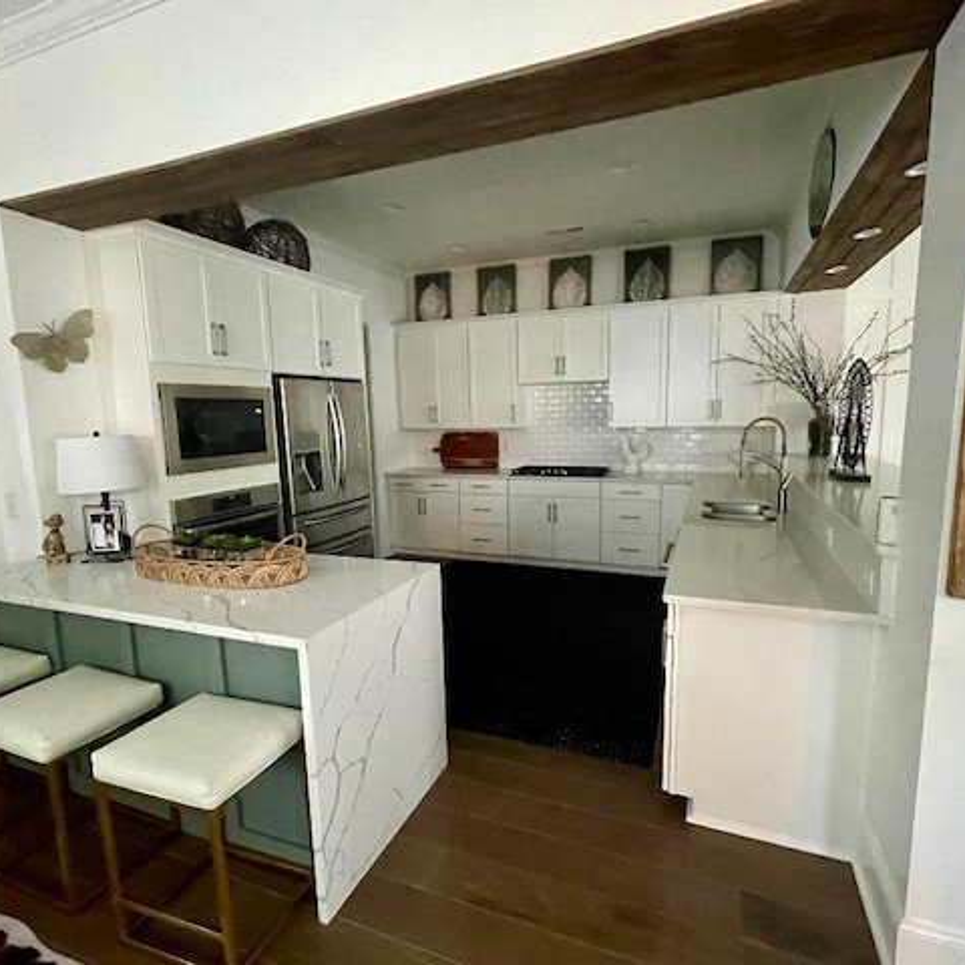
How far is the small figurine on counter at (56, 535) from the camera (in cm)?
221.9
